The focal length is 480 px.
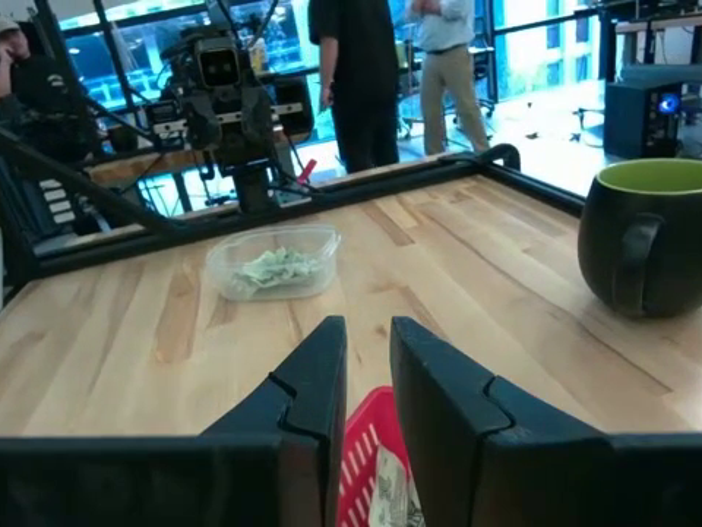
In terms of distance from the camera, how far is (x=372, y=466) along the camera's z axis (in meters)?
0.251

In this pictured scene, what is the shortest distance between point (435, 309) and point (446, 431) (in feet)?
1.197

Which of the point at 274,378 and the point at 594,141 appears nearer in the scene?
the point at 274,378

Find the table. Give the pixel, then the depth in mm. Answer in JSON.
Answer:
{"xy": [438, 242], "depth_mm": 568}

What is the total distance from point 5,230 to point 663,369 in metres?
0.779

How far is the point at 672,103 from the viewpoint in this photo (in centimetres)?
307.5

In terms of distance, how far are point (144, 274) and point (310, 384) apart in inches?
24.87

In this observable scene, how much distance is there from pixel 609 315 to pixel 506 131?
4.280 meters

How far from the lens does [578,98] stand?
15.190 feet

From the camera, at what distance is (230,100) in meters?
0.549

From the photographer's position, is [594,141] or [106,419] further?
[594,141]

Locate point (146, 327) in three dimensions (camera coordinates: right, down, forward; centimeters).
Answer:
(-21.7, 6.7, 49.8)

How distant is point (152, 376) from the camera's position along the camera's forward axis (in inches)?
16.20

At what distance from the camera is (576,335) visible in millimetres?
367

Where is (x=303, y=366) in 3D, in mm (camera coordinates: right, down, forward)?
(-8, 17, 79)

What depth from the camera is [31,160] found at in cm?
65.9

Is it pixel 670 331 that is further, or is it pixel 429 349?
pixel 670 331

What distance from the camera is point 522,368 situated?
34.4 centimetres
